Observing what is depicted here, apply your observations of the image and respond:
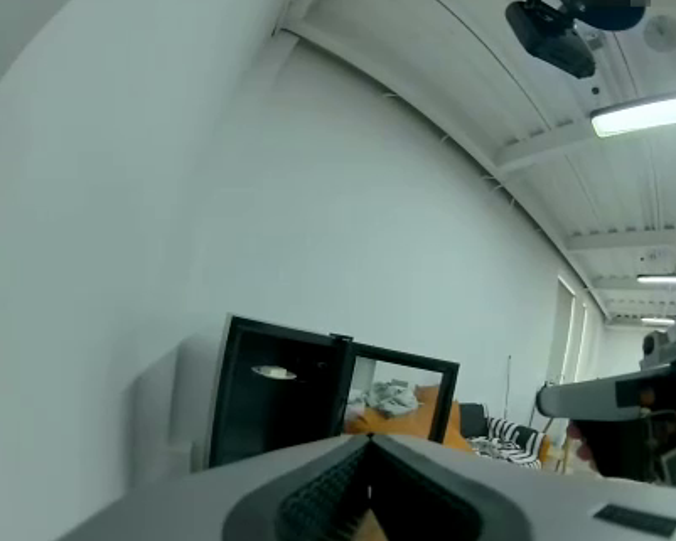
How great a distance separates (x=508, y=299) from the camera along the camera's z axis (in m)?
2.14

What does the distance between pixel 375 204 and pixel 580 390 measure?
1497 millimetres

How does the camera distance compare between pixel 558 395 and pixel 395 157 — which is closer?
pixel 558 395

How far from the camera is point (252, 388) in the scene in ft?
2.52

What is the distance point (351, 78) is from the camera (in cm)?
156.8

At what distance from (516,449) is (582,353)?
390.1 centimetres

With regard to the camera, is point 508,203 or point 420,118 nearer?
point 420,118

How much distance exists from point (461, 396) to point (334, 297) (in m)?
1.40

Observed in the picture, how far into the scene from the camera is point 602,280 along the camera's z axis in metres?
3.28

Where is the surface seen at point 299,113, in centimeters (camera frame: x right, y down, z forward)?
(-23.2, -89.2, 137.6)

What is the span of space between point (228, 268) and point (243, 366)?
53.7 cm

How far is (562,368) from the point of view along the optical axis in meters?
2.93

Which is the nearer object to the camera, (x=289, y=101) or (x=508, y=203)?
(x=289, y=101)

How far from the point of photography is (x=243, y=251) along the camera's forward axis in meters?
1.18

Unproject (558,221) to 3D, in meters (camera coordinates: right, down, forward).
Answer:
(2.716, -0.723, 2.521)

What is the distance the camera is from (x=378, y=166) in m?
1.58

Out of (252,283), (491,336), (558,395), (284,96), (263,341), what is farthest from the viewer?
(491,336)

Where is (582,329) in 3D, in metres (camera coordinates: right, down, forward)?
(4.691, 0.975, 3.508)

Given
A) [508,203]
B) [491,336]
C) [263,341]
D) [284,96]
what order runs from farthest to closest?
1. [508,203]
2. [491,336]
3. [284,96]
4. [263,341]

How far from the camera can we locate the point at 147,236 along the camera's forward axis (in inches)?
32.05

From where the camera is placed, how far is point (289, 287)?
1.25m

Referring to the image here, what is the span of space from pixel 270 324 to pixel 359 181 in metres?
1.09

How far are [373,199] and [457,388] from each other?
5.120ft
